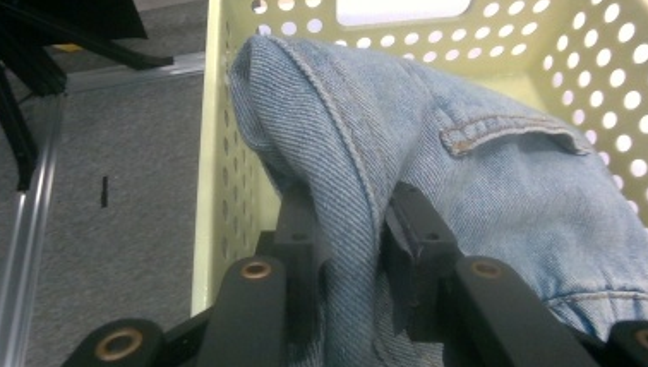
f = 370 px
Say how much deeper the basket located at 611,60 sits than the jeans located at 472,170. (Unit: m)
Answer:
0.040
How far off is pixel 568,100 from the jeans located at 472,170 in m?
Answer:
0.118
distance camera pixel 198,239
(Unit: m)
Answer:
0.123
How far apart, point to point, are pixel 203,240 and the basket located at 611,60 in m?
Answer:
0.220
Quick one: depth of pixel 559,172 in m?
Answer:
0.160
